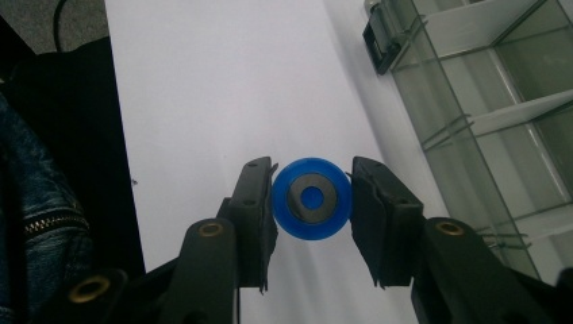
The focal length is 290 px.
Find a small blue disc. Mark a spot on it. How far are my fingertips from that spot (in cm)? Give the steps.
Where the fingertips would meet: at (309, 184), depth ≈ 11.2 cm
Small blue disc: at (297, 226), depth ≈ 8.6 cm
Forward = object depth - fingertip depth = 8.6 - 11.2 = -2.6 cm
Right of the fingertips ≈ -0.5 cm
Down from the fingertips ≈ 1.0 cm
Total distance = √(forward² + right² + down²) = √((-2.6)² + (-0.5)² + 1.0²) = 2.8 cm
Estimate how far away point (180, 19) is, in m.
0.171
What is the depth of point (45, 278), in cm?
16.7
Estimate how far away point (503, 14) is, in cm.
13.8
